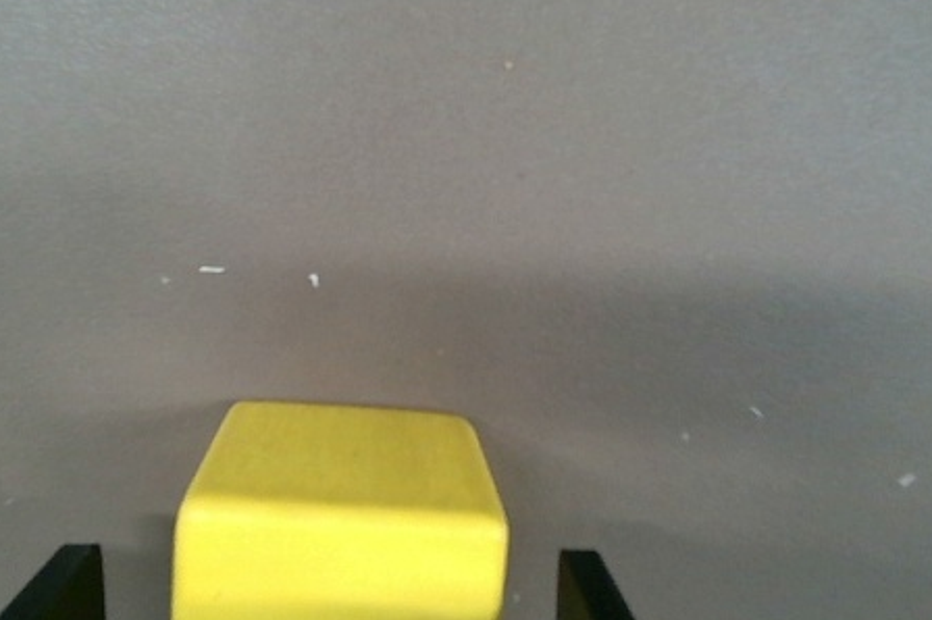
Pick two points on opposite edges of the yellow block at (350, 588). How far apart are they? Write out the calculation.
Real size ≈ 5.0 cm
Edges: (173, 588), (502, 588)
Size in pixels = 502 - 173 = 329 px
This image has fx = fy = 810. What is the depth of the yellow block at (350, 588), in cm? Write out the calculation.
Distance from the camera = focal length × real size / size in pixels = 810 × 5.0 / 329 = 12.3 cm
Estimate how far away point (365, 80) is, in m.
0.156
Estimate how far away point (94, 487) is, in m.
0.170
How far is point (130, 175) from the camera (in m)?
0.159
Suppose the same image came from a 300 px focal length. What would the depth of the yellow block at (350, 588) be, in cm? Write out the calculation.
Distance from the camera = focal length × real size / size in pixels = 300 × 5.0 / 329 = 4.6 cm
